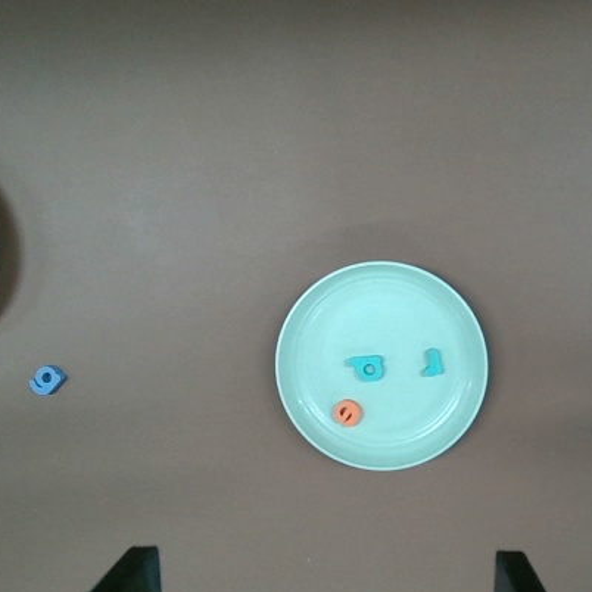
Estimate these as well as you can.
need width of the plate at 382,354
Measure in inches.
The plate at 382,354: about 7.8 in.
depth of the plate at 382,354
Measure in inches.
That's 21.7 in.
